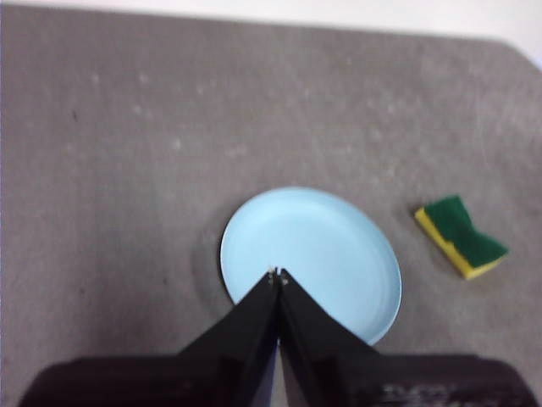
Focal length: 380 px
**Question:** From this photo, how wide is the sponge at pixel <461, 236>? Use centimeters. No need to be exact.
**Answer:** It's about 5 centimeters across.

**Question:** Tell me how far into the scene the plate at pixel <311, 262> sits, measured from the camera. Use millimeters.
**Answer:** That's 435 millimeters.

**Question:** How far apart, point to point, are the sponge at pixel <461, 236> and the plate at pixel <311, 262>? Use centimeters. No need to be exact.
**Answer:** Straight line: 20 centimeters.

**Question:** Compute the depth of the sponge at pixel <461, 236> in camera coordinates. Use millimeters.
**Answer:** Roughly 479 millimeters.

